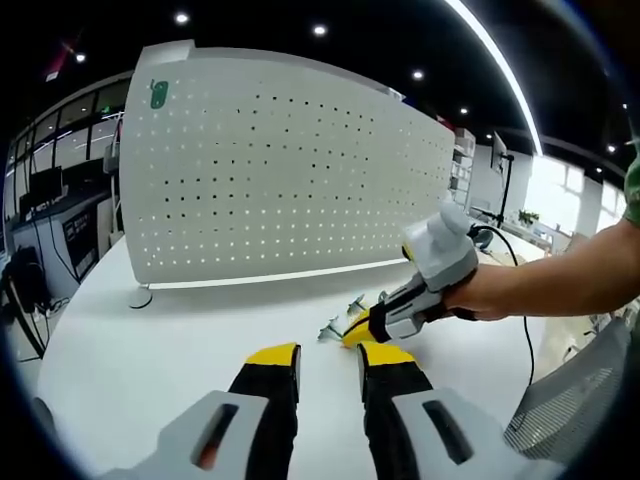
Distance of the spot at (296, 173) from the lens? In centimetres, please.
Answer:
Roughly 31.9 centimetres from the viewpoint.
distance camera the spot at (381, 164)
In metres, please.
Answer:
It's 0.379 metres away.
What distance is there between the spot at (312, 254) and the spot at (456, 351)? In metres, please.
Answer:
0.299 metres or so.
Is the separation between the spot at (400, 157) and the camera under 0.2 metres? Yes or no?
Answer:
No.
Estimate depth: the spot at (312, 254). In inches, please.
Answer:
The depth is 15.4 inches.
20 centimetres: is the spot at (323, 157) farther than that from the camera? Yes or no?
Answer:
Yes.
